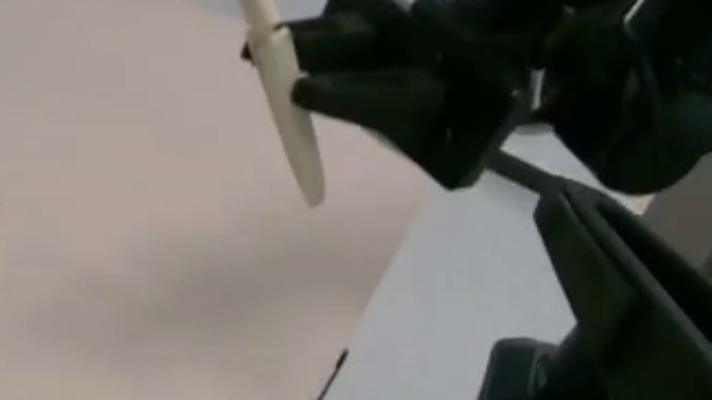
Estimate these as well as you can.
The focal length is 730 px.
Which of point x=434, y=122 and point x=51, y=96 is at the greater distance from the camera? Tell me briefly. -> Looks like point x=51, y=96.
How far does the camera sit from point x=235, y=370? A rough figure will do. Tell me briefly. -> About 52 cm.
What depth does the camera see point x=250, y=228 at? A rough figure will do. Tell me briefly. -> About 67 cm from the camera.
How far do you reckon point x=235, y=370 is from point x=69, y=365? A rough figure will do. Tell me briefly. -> roughly 12 cm
